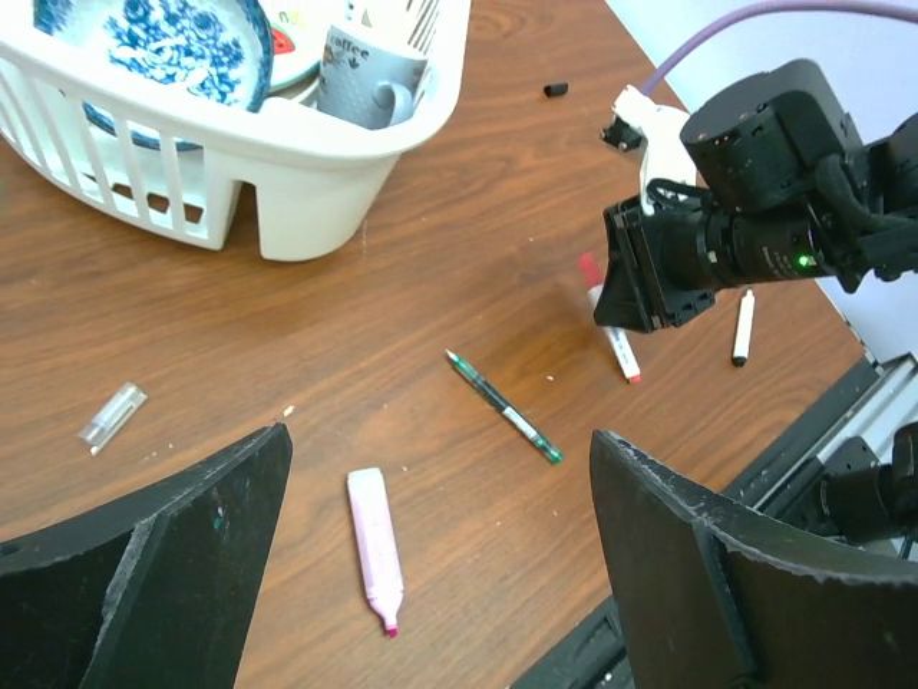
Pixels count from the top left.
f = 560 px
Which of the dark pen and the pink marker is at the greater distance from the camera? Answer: dark pen
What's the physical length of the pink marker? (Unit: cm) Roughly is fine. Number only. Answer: 10
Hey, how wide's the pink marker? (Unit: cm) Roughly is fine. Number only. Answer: 2
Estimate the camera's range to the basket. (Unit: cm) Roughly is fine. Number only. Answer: 34
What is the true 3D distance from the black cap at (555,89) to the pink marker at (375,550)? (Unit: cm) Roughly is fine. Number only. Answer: 53
